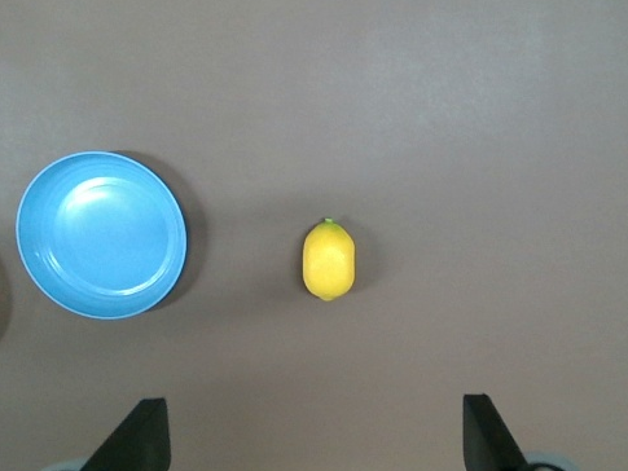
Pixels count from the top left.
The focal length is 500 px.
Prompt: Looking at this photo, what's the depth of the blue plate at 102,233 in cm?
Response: 61.5

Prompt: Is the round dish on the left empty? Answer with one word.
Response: Yes

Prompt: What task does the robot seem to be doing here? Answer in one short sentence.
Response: It seems to be getting ready to pick up the lemon, perhaps to put it on the plate.

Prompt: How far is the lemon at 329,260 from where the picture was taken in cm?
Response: 54.3

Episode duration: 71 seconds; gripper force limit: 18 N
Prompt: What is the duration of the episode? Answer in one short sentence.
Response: The episode's duration is 71 seconds.

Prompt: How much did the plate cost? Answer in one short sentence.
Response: I can't tell the plate's price from a photo.

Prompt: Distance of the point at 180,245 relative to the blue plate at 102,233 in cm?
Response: 9.8

